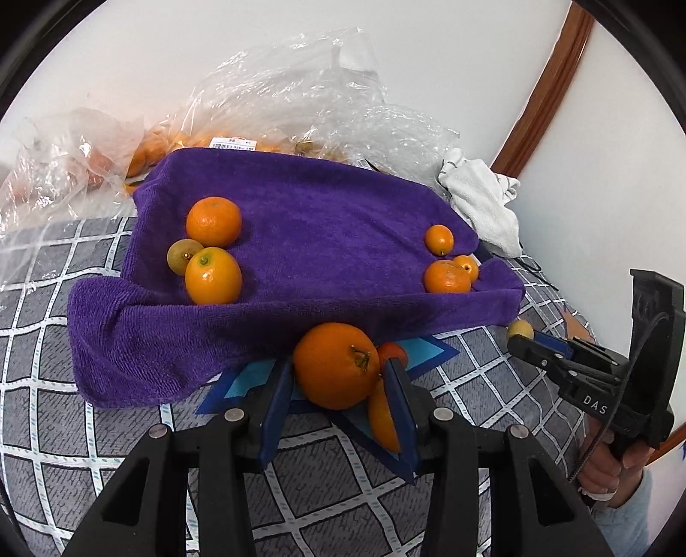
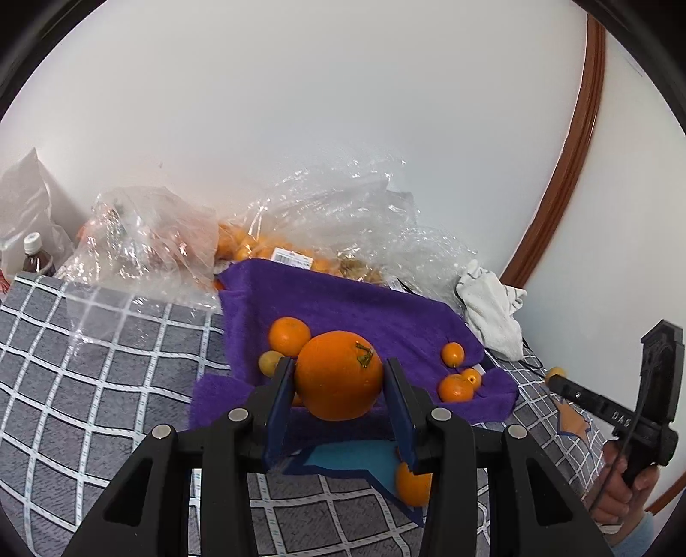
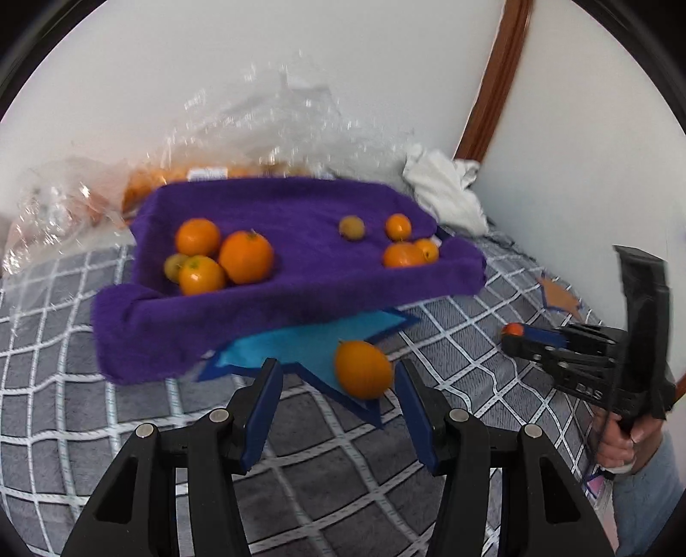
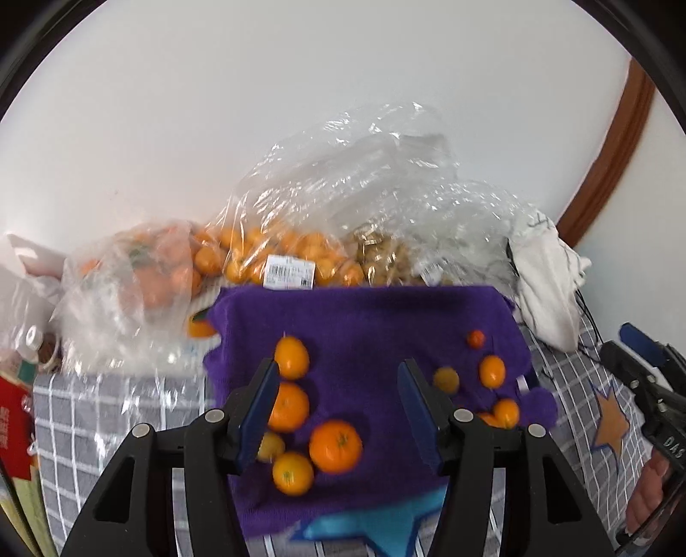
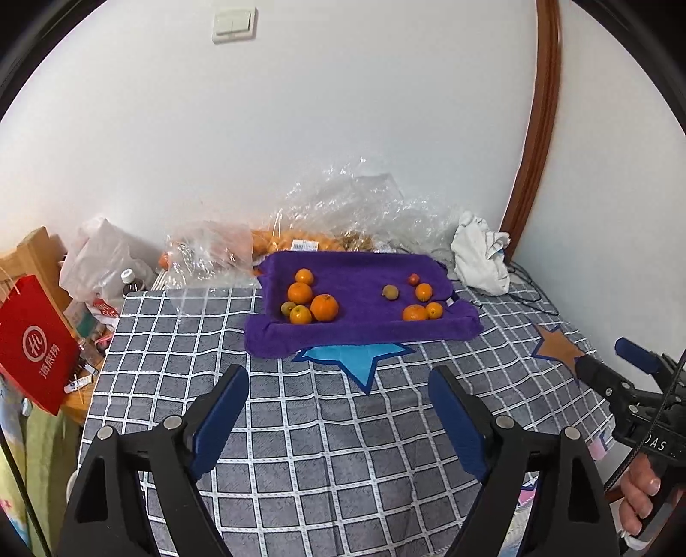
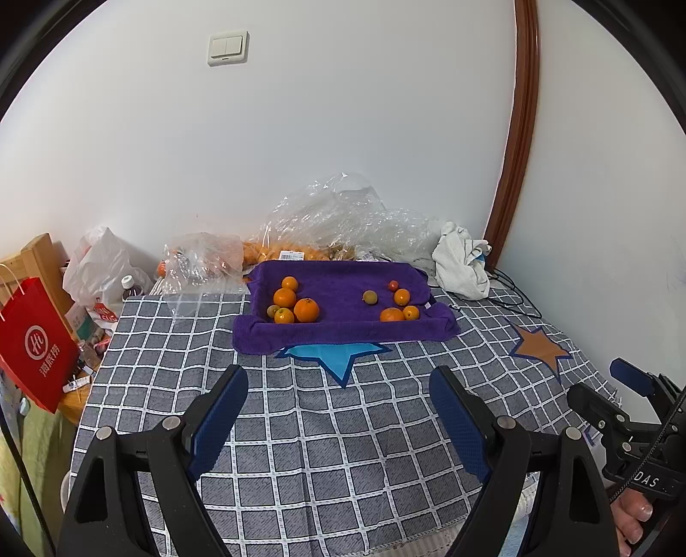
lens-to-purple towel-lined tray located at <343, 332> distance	40.4 cm.
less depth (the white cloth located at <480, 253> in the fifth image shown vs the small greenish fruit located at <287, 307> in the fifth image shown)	The small greenish fruit.
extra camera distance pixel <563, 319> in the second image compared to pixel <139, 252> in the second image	29.8 cm.
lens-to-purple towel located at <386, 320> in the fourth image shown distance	29.4 cm.
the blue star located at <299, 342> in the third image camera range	17.6 cm.
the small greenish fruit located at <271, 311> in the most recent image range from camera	42.7 cm.
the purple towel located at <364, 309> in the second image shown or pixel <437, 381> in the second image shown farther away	The purple towel located at <364, 309> in the second image shown.
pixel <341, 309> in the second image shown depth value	35.3 cm.
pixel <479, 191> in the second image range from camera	49.8 cm.
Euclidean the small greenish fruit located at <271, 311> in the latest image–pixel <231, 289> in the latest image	12.1 cm.
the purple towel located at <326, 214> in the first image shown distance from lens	25.0 cm.
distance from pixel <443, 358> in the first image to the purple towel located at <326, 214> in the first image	16.9 cm.
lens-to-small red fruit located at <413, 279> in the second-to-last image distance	50.3 cm.
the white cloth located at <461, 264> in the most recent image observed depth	54.7 cm.
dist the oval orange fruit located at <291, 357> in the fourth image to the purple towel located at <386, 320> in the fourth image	11.8 cm.
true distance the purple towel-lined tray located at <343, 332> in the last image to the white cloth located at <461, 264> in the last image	32.9 cm.
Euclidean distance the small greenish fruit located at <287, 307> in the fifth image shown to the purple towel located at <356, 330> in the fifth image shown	11.1 cm.
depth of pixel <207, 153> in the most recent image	48.9 cm.
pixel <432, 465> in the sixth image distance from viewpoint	25.2 cm.
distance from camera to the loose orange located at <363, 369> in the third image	14.3 cm.
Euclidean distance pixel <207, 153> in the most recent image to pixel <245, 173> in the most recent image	11.0 cm.
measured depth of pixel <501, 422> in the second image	26.9 cm.
